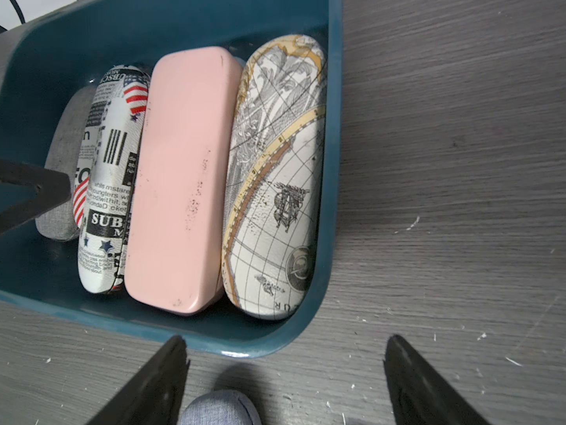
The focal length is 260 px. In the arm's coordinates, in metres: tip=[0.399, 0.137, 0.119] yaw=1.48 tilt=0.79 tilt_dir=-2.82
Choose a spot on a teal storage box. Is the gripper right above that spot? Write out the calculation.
Teal storage box: at (294, 327)
Spot straight below the gripper: (346, 307)
Error right in the image ~ -0.011 m
Error up in the image ~ 0.000 m
Image right, in the arm's axes = (cos(yaw), sin(yaw)) = (cos(1.48), sin(1.48)) = (0.091, 0.996)
Image up, in the arm's axes = (-sin(yaw), cos(yaw)) = (-0.996, 0.091)
Move = error right * image right + error up * image up = -0.011 * (0.091, 0.996) + 0.000 * (-0.996, 0.091) = (-0.001, -0.011) m
New position = tip + move = (0.399, 0.137) + (-0.001, -0.011) = (0.398, 0.126) m
Distance to move = sqrt((-0.001)**2 + (-0.011)**2) = 0.011 m
Lined up (within 0.02 m)? 0.011 < 0.02, so yes
